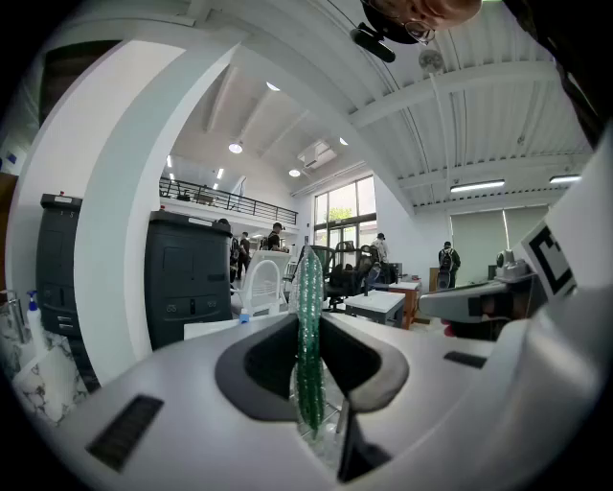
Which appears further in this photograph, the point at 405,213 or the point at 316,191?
the point at 316,191

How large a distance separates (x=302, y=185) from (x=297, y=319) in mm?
7659

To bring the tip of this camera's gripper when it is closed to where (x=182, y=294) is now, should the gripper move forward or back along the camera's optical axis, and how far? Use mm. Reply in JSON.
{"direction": "forward", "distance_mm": 479}

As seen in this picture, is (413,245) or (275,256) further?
(413,245)

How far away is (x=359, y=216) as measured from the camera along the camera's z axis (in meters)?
5.357

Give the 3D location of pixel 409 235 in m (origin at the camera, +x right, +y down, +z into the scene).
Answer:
(3.241, -0.282, 3.964)

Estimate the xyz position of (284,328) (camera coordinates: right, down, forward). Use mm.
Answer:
(-13, 51, 80)

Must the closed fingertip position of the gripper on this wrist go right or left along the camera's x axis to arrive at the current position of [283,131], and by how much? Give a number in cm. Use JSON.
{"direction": "left", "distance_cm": 79.3}

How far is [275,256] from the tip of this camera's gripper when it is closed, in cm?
109.7

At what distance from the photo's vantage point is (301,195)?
7.624 metres

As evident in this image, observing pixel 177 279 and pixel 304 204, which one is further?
pixel 304 204

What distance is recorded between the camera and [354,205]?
5576 millimetres

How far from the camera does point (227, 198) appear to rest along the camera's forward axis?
557.0 cm

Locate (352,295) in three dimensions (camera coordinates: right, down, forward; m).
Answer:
(0.624, 0.685, 1.813)

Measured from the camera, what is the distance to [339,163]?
5391 mm

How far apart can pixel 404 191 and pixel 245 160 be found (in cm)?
610.7

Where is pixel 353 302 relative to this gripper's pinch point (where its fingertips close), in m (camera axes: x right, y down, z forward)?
(0.419, 0.465, 1.092)

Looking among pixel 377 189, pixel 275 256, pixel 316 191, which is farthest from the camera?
pixel 316 191

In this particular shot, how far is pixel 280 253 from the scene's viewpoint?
1204mm

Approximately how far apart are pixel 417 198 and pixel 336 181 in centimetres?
350.0

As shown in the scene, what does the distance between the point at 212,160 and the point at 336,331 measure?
22.212 feet

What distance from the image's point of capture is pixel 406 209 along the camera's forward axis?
359.6 cm

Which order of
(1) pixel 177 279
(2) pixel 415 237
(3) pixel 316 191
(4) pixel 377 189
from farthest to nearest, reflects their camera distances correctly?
1. (3) pixel 316 191
2. (4) pixel 377 189
3. (2) pixel 415 237
4. (1) pixel 177 279

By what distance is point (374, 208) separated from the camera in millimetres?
4965

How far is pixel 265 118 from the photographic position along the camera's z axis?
383.1 centimetres

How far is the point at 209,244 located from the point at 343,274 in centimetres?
184.0
